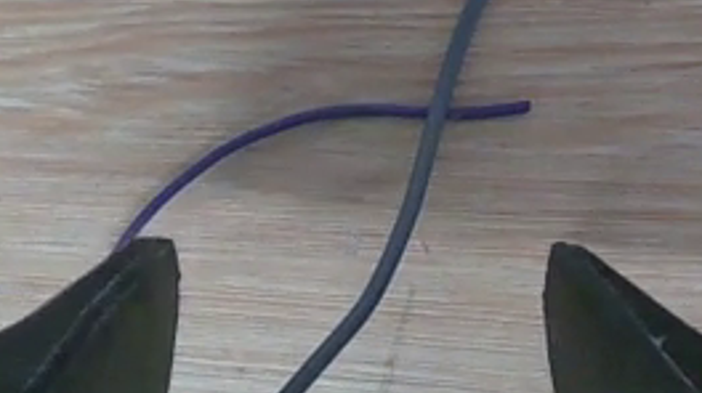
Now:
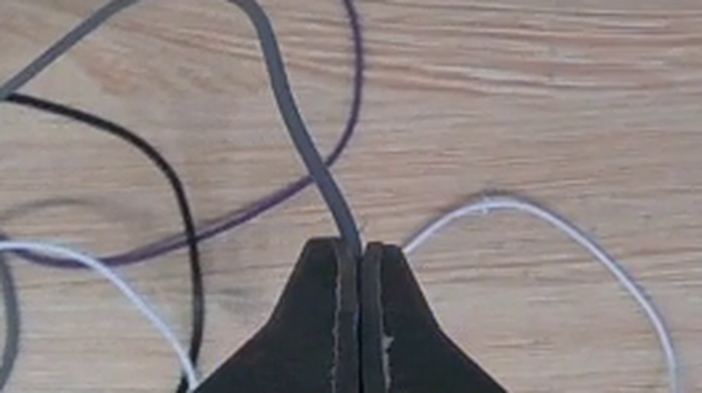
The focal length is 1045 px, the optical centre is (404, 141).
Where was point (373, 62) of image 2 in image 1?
out of view
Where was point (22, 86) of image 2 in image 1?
out of view
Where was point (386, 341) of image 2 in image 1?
on the gripper
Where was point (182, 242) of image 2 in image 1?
out of view
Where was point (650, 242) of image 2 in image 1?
out of view
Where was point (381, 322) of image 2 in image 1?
on the gripper
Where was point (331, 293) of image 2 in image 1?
on the gripper
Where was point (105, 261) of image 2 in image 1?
out of view
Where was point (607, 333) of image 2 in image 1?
out of view
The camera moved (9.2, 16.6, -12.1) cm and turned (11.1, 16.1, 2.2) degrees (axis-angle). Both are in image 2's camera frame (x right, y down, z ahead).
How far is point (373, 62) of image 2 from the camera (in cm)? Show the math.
Match in image 1: out of view, so can't triangulate
Depth by eye ≈ 29.2 cm
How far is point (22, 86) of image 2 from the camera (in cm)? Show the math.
Match in image 1: out of view, so can't triangulate
Depth by eye ≈ 27.4 cm
